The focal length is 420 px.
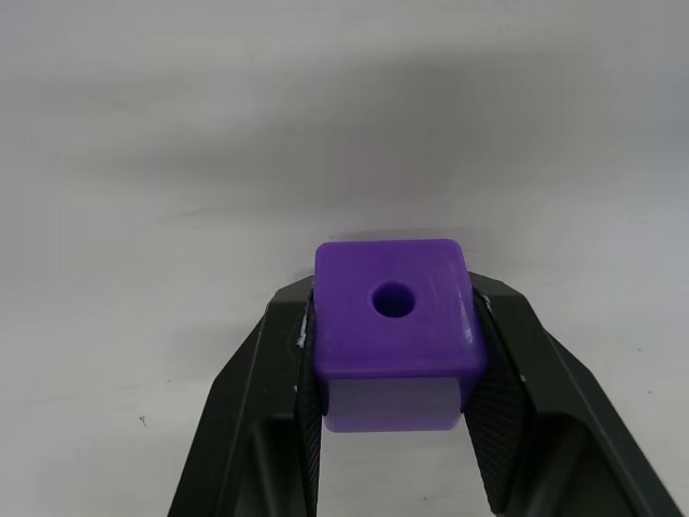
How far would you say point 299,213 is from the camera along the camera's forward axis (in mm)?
86

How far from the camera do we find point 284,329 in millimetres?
68

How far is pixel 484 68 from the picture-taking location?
0.281 feet

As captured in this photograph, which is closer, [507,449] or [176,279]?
[507,449]

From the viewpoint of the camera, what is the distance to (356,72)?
0.282 feet

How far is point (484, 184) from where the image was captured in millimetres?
85

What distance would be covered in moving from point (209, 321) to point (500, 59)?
8.1 cm

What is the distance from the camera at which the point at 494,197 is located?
8.5 centimetres

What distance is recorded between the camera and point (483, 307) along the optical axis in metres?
0.07

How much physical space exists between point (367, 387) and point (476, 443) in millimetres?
23

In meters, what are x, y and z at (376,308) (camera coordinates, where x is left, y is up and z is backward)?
(-0.006, -0.010, -0.082)

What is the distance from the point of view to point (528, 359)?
0.06m

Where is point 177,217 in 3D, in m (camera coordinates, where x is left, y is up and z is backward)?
(0.035, 0.008, -0.089)

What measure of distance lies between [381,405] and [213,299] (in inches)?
1.60

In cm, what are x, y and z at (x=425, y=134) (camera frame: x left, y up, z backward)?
(-1.7, 2.5, -8.6)

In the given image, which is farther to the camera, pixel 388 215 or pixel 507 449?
pixel 388 215

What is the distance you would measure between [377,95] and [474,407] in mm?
63

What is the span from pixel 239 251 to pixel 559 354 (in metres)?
0.06

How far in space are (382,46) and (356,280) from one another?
4.8cm

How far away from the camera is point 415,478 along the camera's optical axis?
80mm
